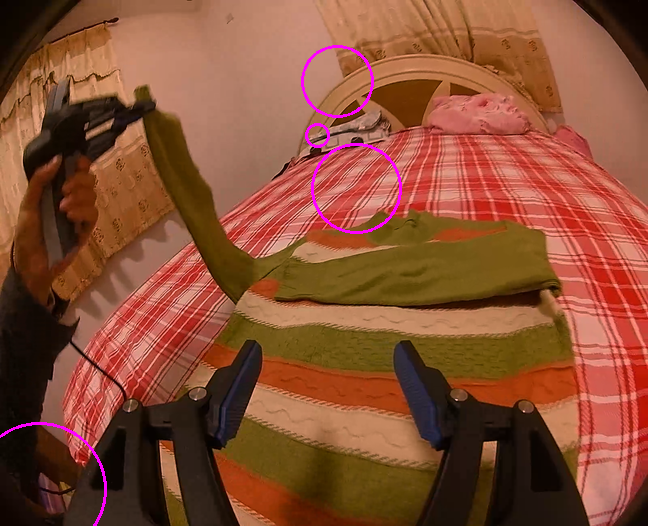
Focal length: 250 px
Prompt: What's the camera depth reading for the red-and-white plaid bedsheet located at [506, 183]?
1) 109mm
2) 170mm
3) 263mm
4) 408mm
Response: 4)

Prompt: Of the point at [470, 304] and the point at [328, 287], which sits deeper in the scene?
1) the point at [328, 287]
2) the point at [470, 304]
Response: 1)

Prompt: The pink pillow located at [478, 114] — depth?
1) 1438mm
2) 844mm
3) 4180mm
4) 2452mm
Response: 2)

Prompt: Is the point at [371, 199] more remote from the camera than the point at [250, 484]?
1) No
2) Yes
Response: 2)

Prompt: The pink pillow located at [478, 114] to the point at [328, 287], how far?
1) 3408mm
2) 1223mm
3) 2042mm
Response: 2)

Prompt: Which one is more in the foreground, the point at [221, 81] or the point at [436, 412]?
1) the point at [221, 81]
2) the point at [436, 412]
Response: 2)

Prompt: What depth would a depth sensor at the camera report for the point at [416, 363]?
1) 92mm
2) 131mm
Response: 1)

